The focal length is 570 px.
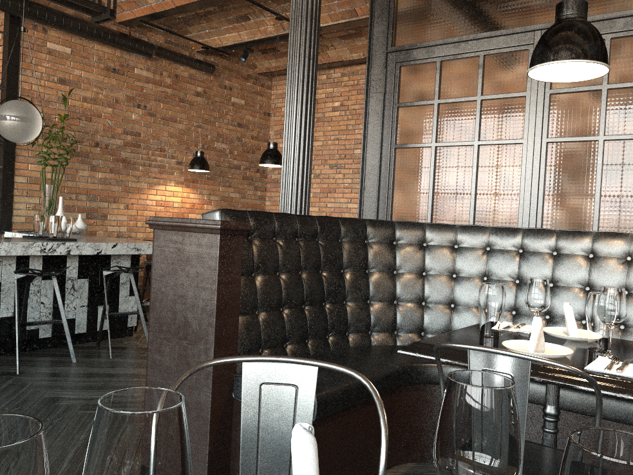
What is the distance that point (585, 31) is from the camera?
6.64 feet

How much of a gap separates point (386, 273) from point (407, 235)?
0.27m

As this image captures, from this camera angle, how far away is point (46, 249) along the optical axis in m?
4.48

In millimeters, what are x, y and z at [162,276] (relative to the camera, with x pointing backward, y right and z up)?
(-2551, -687, -175)

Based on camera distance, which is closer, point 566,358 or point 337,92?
point 566,358

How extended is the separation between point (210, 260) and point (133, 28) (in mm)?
5848

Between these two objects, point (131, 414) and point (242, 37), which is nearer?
point (131, 414)

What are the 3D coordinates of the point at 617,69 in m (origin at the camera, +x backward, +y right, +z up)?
(-3.34, 1.77, 0.99)

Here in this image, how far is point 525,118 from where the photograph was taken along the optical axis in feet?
11.9

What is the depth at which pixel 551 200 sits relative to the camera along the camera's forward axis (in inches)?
140

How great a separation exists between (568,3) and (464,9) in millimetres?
1949

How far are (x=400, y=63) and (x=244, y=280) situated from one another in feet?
7.74

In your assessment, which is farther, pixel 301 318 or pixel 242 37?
pixel 242 37

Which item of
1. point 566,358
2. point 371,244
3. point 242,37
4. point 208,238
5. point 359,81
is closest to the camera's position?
point 566,358

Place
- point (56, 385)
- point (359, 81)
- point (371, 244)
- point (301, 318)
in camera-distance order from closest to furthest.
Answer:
point (301, 318) < point (371, 244) < point (56, 385) < point (359, 81)

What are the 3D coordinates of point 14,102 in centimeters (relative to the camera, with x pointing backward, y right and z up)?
(-448, -237, 106)

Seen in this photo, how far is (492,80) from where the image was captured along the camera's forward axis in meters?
3.78

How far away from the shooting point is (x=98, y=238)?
5.57 meters

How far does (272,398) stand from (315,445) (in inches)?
21.7

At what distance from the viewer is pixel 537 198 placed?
357cm

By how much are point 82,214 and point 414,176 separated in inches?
173

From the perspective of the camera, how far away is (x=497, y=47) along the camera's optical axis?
3740 mm

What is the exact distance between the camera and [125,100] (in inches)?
282
